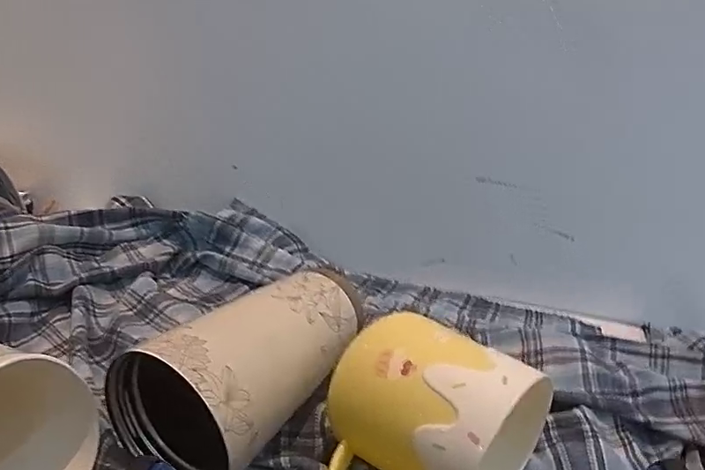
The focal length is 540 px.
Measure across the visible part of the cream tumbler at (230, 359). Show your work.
Actual size ≈ 7.1 cm
Edges: (190, 322), (291, 416)
Apparent size = √((291 - 190)² + (416 - 322)²) = 138 px
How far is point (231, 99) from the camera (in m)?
0.49
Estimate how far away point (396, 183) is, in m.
0.50
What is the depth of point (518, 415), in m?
0.24
